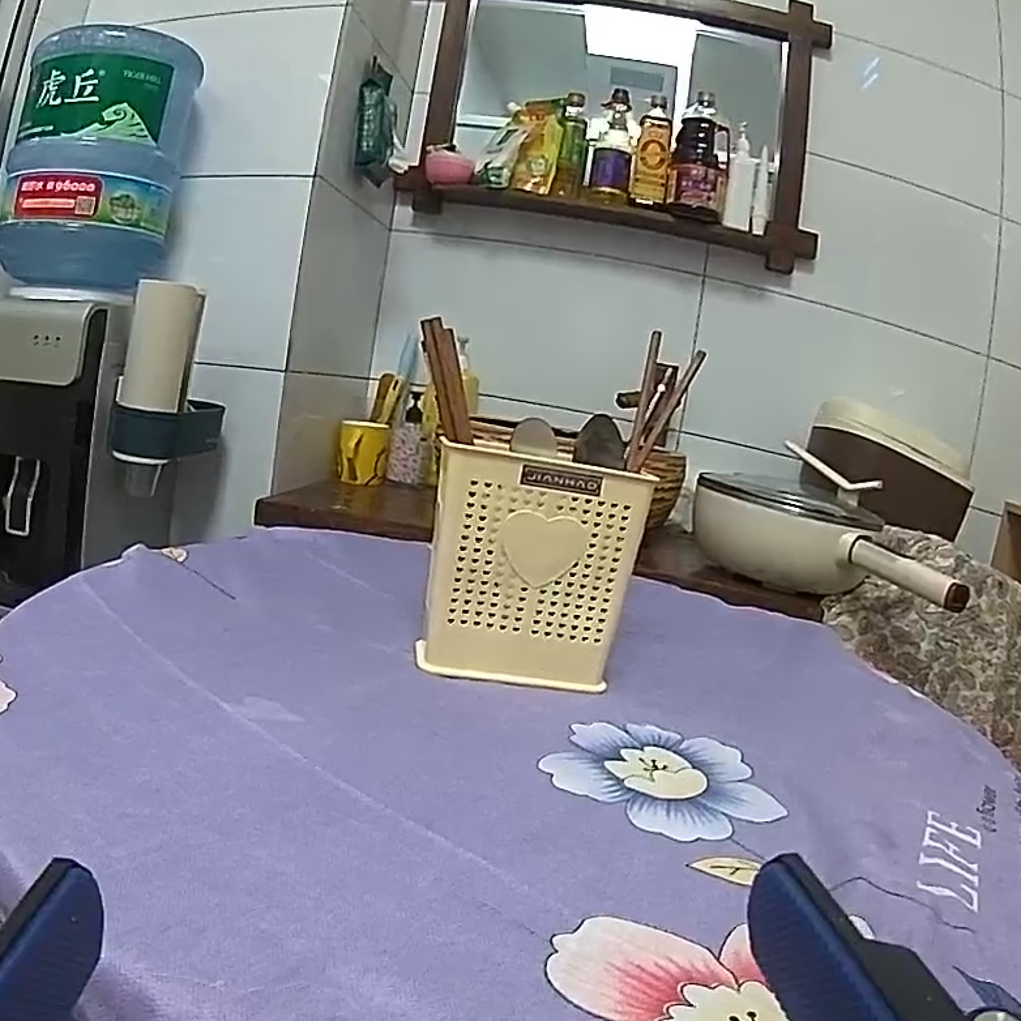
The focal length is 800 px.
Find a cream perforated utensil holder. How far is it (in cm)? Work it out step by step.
Position in the image: (535, 547)
Endpoints: (431, 556), (627, 582)
Apparent span = sqrt((627 - 431)^2 + (582 - 556)^2) = 198 px
True span: about 13.2 cm
Distance = focal length * true span / apparent span = 800 * 13.2 / 198 = 53.3 cm
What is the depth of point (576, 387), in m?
1.406
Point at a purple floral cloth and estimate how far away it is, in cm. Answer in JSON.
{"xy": [426, 978], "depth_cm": 25.7}
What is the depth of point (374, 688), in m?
0.496
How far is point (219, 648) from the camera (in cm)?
52.1
